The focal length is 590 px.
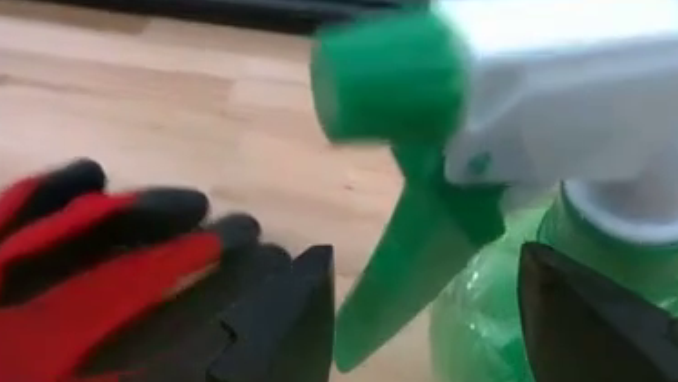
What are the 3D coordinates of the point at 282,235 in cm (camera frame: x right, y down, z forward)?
(-2.3, 1.9, 25.4)

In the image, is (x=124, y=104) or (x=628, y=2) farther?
(x=124, y=104)

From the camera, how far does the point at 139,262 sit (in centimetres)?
19.1

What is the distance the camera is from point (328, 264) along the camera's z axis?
0.09 m

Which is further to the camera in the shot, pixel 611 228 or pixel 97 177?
pixel 97 177

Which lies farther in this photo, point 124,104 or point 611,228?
point 124,104

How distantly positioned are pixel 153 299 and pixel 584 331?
0.468ft

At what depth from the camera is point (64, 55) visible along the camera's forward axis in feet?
1.14

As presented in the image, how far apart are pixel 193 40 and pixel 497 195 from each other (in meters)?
0.29

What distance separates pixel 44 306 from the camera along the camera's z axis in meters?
0.18

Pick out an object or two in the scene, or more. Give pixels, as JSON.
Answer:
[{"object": "spray bottle", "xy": [580, 182]}]

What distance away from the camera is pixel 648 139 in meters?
0.08

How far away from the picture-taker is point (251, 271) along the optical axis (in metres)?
0.20

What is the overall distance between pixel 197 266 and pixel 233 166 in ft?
0.30

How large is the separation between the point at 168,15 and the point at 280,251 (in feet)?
0.68

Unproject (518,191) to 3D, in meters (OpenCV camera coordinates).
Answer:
(0.026, 0.000, 0.085)

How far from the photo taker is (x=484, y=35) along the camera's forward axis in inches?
2.71

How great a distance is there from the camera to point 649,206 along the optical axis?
0.314 ft
